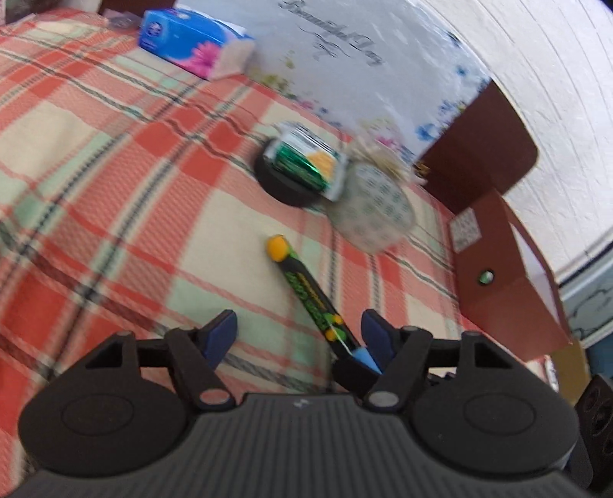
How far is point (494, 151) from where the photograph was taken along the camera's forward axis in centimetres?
41.3

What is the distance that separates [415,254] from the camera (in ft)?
1.088

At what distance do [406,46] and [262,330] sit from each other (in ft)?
1.375

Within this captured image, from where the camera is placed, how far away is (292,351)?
0.172 m

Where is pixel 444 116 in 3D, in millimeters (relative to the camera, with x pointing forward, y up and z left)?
(389, 216, -242)

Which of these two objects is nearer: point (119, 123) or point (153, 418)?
point (153, 418)

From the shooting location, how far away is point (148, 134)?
0.656ft

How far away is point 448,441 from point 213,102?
0.330 meters

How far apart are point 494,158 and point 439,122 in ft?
0.452

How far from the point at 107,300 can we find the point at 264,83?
1.287 feet

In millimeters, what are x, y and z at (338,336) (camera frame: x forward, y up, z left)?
(163, -52, -24)

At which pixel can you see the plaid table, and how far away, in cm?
(95,184), 15.3 cm

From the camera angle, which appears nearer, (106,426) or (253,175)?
(106,426)

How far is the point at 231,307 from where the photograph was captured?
6.59 inches

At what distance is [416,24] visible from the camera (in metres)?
0.292

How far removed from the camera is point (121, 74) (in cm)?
22.1

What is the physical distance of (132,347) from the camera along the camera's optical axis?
73 mm

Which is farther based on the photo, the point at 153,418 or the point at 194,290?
the point at 194,290
